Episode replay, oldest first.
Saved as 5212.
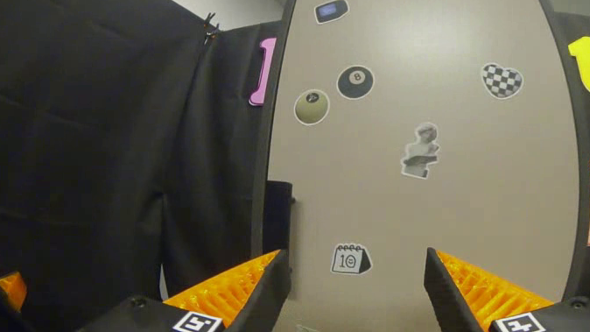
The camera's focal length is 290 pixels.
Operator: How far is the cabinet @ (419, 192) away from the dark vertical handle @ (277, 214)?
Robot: Around 14.8 centimeters, point to point.
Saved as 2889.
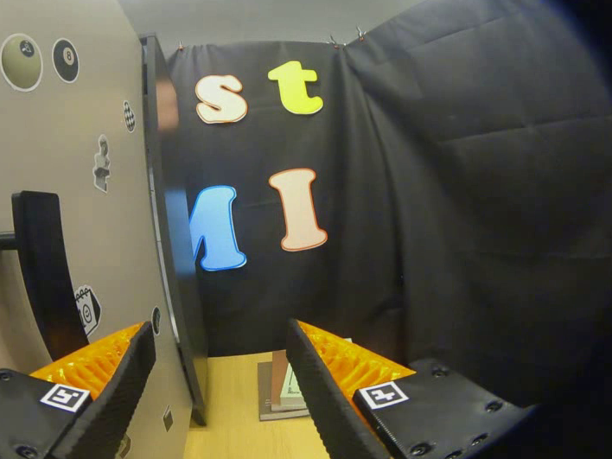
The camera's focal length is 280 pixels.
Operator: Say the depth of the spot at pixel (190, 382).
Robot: About 40.8 centimeters from the camera.
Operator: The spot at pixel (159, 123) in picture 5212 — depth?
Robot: 109.0 centimeters from the camera.
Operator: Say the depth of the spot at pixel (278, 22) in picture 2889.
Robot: 88.6 centimeters or so.
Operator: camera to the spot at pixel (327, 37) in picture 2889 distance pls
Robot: Approximately 91.7 centimeters.
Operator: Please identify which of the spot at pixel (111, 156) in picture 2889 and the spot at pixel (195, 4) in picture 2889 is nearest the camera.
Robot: The spot at pixel (111, 156) in picture 2889 is closer to the camera.
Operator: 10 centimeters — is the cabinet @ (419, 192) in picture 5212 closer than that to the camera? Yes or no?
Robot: no
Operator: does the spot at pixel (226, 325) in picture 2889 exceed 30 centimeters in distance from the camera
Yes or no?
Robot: yes
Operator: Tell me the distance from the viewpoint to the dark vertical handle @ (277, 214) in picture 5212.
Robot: Depth: 29.5 centimeters.
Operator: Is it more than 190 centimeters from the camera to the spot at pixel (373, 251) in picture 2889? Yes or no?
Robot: no
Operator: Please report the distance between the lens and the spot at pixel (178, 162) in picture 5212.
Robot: It's 101.7 centimeters away.
